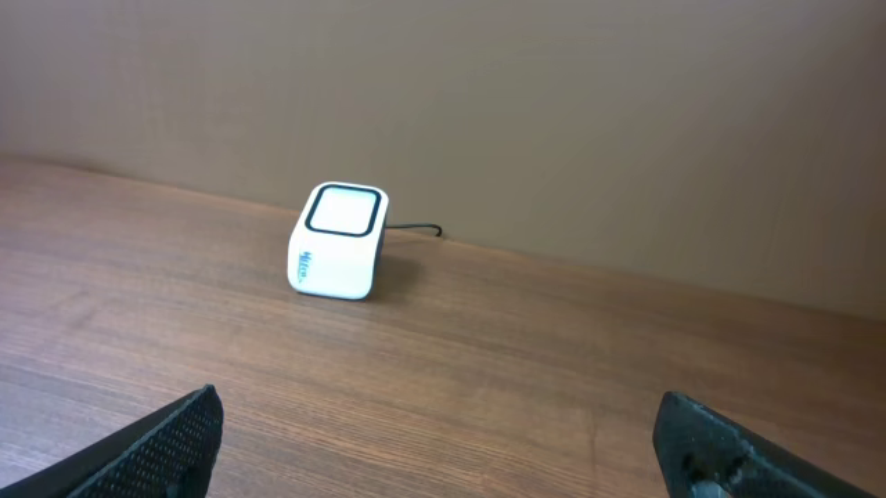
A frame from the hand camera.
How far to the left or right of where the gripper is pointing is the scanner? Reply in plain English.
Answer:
I need to move sideways to line up with the scanner, and the move is 10.3 centimeters left.
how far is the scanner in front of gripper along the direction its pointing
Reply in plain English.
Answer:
To be level with the scanner, the gripper must still advance 34.7 centimeters.
